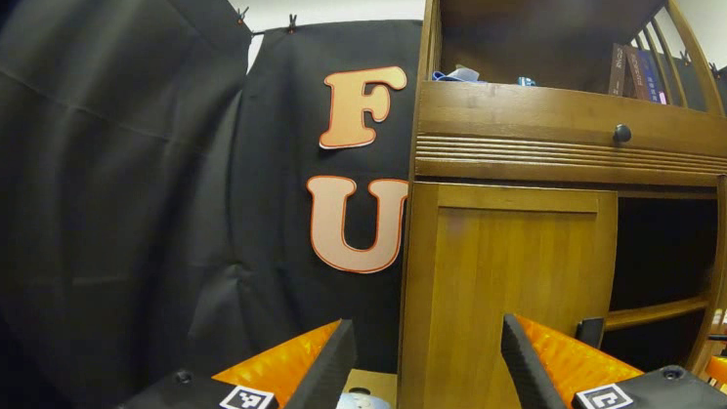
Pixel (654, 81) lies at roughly 418 mm from the camera.
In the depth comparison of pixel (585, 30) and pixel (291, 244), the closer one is pixel (585, 30).
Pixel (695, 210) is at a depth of 324 mm.
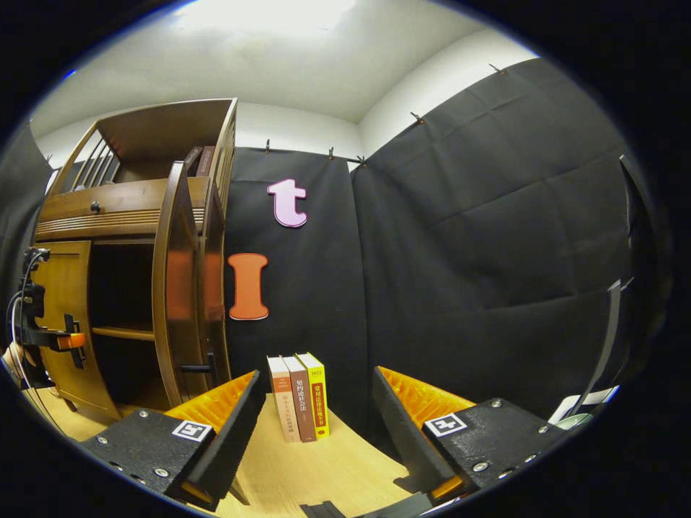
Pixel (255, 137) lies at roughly 1747 mm from the camera.
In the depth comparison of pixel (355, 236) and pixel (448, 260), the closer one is pixel (448, 260).
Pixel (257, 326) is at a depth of 882 mm.
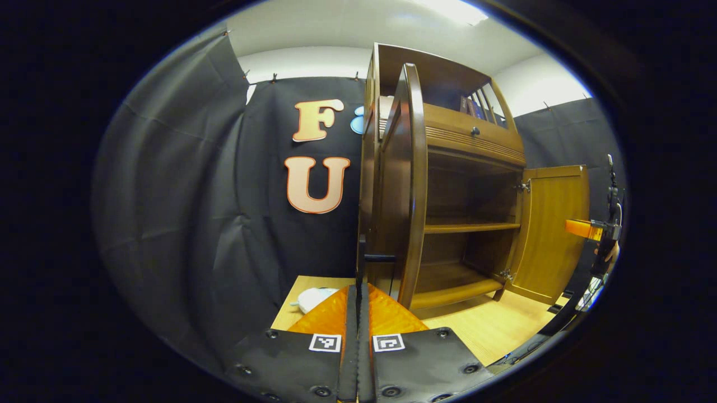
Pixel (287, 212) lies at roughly 823 mm from the camera.
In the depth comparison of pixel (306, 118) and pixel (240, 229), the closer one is pixel (240, 229).
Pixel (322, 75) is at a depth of 861 mm.
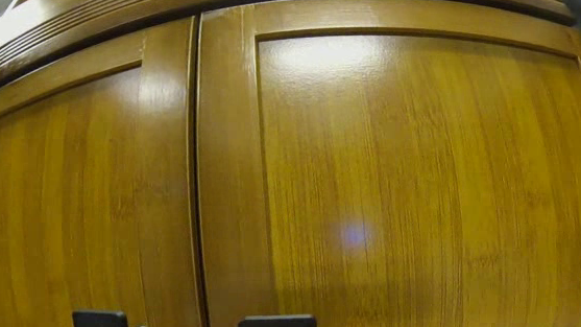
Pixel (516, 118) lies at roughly 163 mm from the camera.
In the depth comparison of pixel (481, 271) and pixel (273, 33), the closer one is pixel (481, 271).
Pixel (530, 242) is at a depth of 147 mm.
